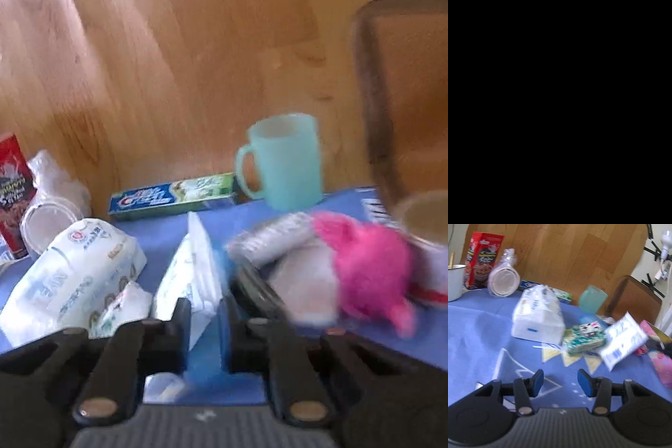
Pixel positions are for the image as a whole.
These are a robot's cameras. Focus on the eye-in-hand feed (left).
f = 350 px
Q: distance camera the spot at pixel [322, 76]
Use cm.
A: That's 43.4 centimetres.
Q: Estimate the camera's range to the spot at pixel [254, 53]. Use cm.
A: Around 43.8 centimetres.
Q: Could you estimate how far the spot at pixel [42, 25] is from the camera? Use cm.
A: Around 45.9 centimetres.
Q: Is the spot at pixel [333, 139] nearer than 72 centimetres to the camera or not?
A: Yes.
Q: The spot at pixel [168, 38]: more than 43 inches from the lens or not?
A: No.
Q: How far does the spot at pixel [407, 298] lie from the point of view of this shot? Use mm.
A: About 231 millimetres.
